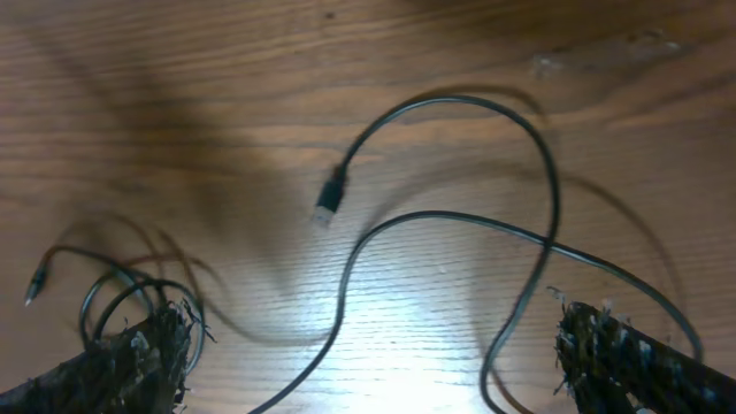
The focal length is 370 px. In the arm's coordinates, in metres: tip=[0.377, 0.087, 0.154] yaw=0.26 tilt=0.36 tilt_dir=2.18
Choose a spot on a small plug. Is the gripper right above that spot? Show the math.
Small plug: pixel (334, 189)
Going straight down, the gripper lands at: (396, 234)
Gap right in the image ≈ -0.040 m
Gap up in the image ≈ 0.031 m
Image right, in the arm's axes = (cos(yaw), sin(yaw)) = (cos(0.26), sin(0.26)) = (0.966, 0.257)
Image up, in the arm's axes = (-sin(yaw), cos(yaw)) = (-0.257, 0.966)
Move = gap right · image right + gap up · image up = -0.040 · (0.966, 0.257) + 0.031 · (-0.257, 0.966) = (-0.047, 0.020) m
New position = tip + move = (0.377, 0.087) + (-0.047, 0.020) = (0.330, 0.107) m
Length of the move = √((-0.047)² + 0.020²) = 0.051 m
Lined up (within 0.02 m)? 0.051 ≥ 0.02, so no
